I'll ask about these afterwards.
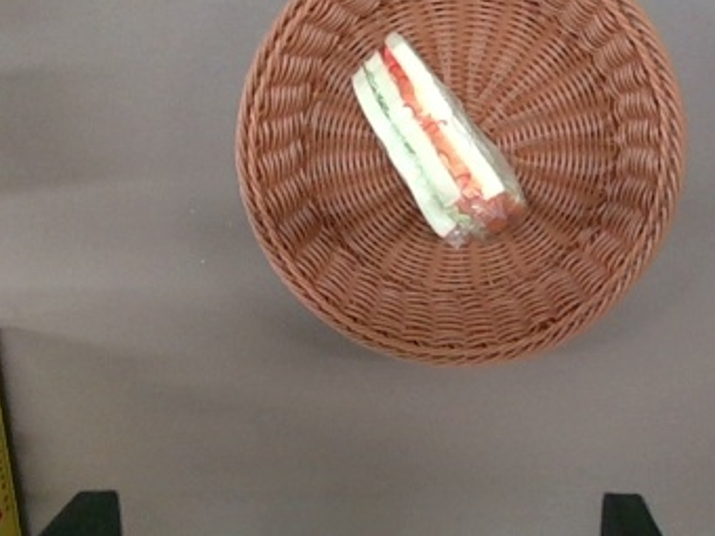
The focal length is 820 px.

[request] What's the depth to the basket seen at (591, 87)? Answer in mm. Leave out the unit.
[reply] 544
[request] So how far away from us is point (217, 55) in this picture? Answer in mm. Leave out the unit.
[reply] 586
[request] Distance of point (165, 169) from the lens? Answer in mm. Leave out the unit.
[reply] 614
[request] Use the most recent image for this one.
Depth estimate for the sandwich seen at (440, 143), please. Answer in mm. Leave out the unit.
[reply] 483
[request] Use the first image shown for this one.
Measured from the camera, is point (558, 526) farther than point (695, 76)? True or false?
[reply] True.
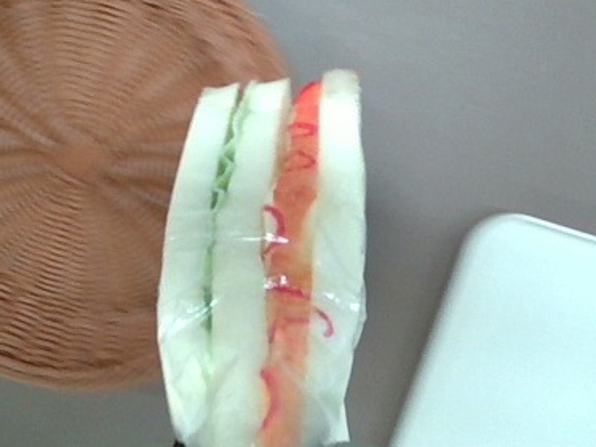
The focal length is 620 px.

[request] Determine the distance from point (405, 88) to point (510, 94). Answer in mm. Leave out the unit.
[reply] 72
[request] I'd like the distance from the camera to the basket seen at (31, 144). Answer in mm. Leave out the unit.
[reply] 417
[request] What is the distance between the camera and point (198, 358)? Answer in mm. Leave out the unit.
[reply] 135
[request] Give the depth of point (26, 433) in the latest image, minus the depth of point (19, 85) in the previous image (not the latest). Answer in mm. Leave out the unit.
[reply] -133
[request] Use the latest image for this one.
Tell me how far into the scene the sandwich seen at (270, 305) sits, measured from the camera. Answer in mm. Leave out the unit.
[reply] 136
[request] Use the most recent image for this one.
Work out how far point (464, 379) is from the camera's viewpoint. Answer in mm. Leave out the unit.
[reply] 459
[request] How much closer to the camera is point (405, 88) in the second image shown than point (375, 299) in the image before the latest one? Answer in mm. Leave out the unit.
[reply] 177
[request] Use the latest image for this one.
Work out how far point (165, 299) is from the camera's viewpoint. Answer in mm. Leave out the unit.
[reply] 143
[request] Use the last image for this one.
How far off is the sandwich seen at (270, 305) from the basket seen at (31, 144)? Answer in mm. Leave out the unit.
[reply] 338
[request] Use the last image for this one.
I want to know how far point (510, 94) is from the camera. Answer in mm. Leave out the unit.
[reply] 415
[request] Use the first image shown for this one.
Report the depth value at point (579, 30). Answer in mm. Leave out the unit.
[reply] 528
